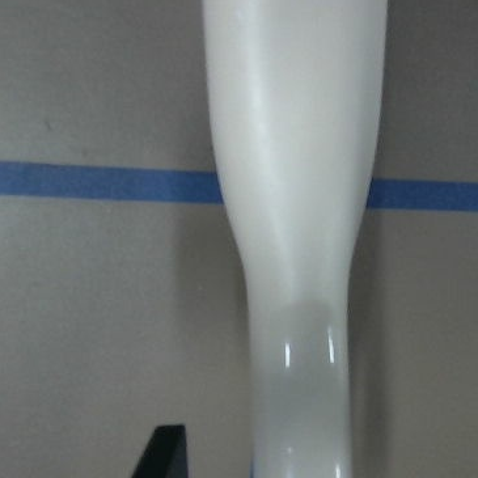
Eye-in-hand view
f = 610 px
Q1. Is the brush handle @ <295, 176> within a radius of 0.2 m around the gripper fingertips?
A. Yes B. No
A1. A

